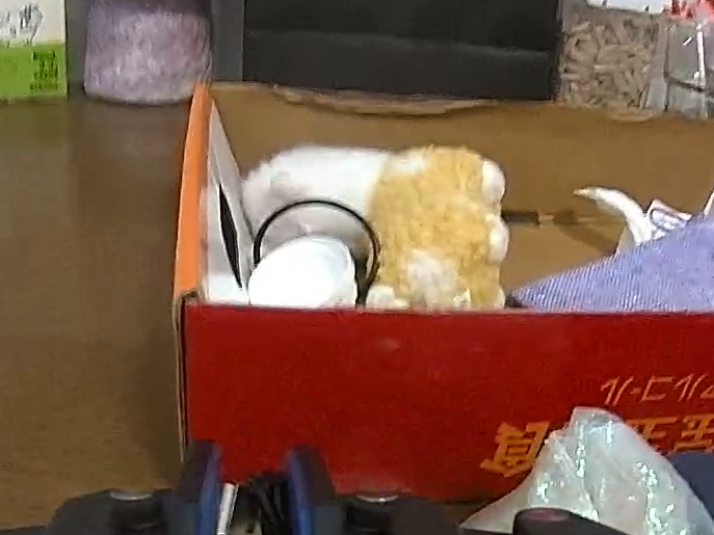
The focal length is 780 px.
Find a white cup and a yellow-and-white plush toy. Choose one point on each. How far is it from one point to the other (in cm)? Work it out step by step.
White cup: at (302, 274), depth ~ 27.9 cm
Yellow-and-white plush toy: at (427, 222), depth ~ 29.6 cm
Gap across the image ~ 5.4 cm
Depth gap = 29.6 - 27.9 = 1.7 cm
Distance = sqrt(gap across the image**2 + depth gap**2) = sqrt(5.4**2 + 1.7**2) = 5.7 cm
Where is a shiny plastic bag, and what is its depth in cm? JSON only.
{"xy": [614, 477], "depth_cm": 15.2}
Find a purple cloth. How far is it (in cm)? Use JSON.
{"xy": [656, 279], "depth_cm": 33.1}
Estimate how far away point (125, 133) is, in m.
0.554
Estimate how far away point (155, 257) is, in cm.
37.8
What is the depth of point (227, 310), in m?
0.189
